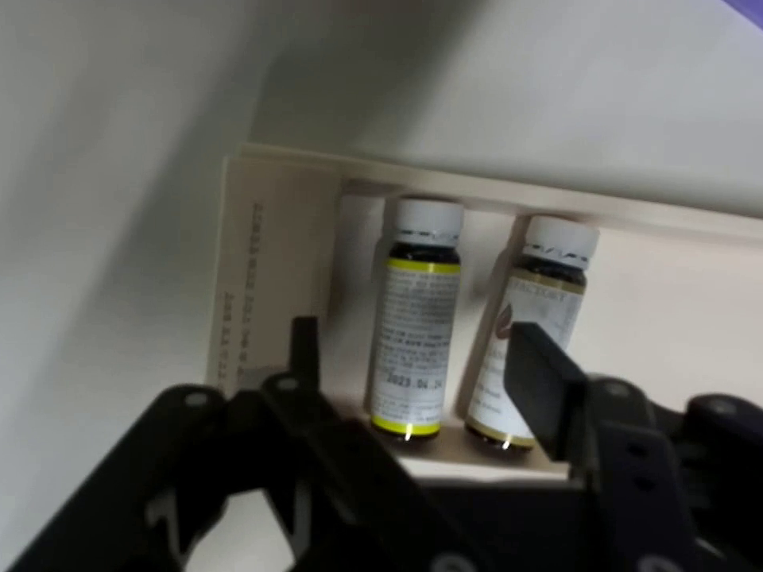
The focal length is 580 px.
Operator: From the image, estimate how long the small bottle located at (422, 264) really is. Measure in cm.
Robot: Roughly 8.0 cm at its longest.
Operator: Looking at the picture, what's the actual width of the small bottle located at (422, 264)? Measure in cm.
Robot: About 2.4 cm.
